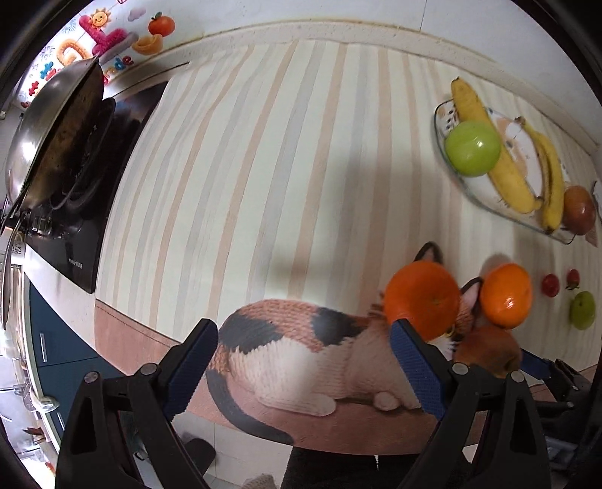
Q: Taking depth into account, what's the distance between pixel (x=332, y=275) and pixel (x=391, y=274)?
A: 5 centimetres
Q: Locate a green apple and estimate the distance from the camera (cm). If something is missing from the image, reply "None".
A: (x=472, y=149), 15 centimetres
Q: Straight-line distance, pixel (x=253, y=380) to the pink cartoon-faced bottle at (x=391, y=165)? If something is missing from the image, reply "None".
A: None
